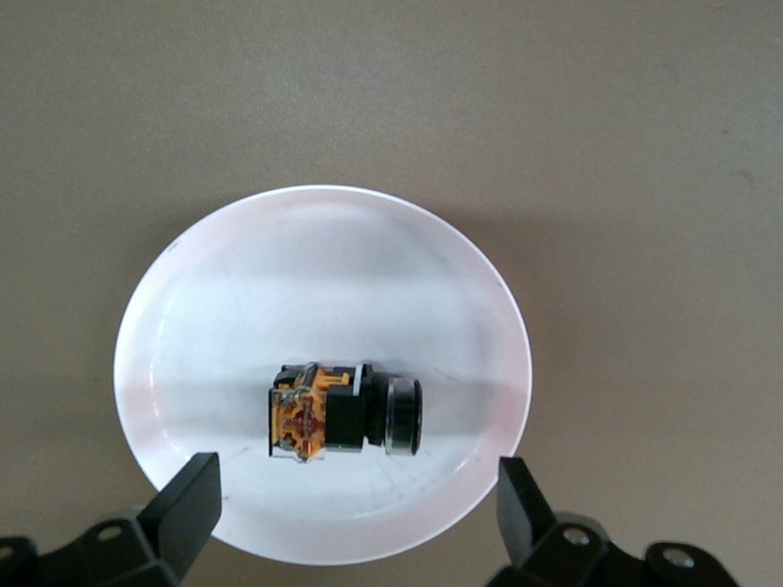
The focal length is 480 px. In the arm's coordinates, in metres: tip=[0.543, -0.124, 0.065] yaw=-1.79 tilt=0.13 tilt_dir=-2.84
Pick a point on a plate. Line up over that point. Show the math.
Plate: pixel (307, 270)
Going straight down, the gripper lands at: (362, 413)
Offset right in the picture ≈ -0.022 m
Offset up in the picture ≈ 0.058 m
Picture right, in the arm's axes = (cos(yaw), sin(yaw)) = (cos(-1.79), sin(-1.79)) = (-0.217, -0.976)
Picture up, in the arm's axes = (-sin(yaw), cos(yaw)) = (0.976, -0.217)
Move = offset right × picture right + offset up × picture up = -0.022 × (-0.217, -0.976) + 0.058 × (0.976, -0.217) = (0.061, 0.009) m
Goal = tip + move = (0.543, -0.124) + (0.061, 0.009) = (0.604, -0.115) m
Distance to move = √(0.061² + 0.009²) = 0.062 m
Already lined up (within 0.02 m)? 0.062 ≥ 0.02, so no
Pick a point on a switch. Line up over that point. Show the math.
Switch: pixel (324, 410)
Going straight down, the gripper lands at: (362, 413)
Offset right in the picture ≈ -0.016 m
Offset up in the picture ≈ 0.002 m
Picture right, in the arm's axes = (cos(yaw), sin(yaw)) = (cos(-1.79), sin(-1.79)) = (-0.217, -0.976)
Picture up, in the arm's axes = (-sin(yaw), cos(yaw)) = (0.976, -0.217)
Move = offset right × picture right + offset up × picture up = -0.016 × (-0.217, -0.976) + 0.002 × (0.976, -0.217) = (0.005, 0.015) m
Goal = tip + move = (0.543, -0.124) + (0.005, 0.015) = (0.548, -0.109) m
Distance to move = √(0.005² + 0.015²) = 0.016 m
Already lined up (within 0.02 m)? 0.016 < 0.02, so yes
